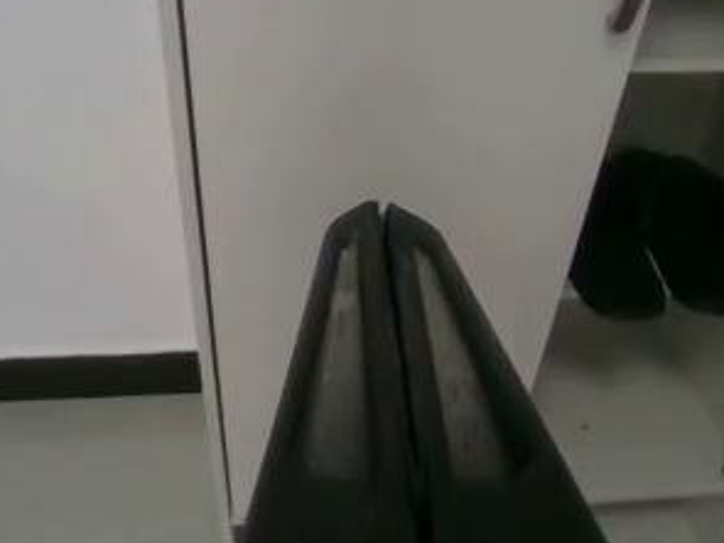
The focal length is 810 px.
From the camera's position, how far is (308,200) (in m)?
0.487

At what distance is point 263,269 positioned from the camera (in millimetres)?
517

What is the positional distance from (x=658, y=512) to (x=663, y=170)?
0.410m

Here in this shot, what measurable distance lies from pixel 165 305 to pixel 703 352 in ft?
1.967

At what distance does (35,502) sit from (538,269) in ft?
2.154

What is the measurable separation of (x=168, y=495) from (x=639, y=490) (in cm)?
51.4

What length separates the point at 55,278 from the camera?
2.889 feet

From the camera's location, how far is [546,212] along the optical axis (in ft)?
1.739

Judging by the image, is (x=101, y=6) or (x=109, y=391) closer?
(x=101, y=6)

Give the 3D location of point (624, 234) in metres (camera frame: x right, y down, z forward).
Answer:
(0.234, -0.033, 0.731)

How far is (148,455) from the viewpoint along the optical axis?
953 millimetres

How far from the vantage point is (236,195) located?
47.2 cm

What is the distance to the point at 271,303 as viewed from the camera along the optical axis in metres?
0.540

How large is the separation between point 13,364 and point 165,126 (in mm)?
388

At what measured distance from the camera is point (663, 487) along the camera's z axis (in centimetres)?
82.0

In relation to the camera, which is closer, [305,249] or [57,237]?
[305,249]

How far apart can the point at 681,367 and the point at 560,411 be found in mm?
161

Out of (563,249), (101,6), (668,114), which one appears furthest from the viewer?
(668,114)

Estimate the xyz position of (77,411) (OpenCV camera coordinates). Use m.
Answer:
(-0.357, 0.176, 0.988)

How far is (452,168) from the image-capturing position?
0.492 meters

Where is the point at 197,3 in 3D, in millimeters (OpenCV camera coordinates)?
(-81, -132, 390)

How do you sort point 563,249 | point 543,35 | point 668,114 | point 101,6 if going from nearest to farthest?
point 543,35 → point 563,249 → point 101,6 → point 668,114

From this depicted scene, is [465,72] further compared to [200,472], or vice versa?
[200,472]
